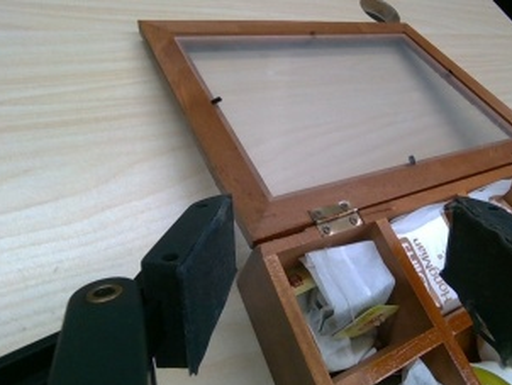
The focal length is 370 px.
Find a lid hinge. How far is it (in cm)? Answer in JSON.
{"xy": [334, 217], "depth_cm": 17.8}
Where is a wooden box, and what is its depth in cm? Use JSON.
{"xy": [338, 97], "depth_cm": 30.4}
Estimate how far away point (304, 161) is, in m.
0.255
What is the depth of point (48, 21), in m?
0.242
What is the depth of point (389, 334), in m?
0.188
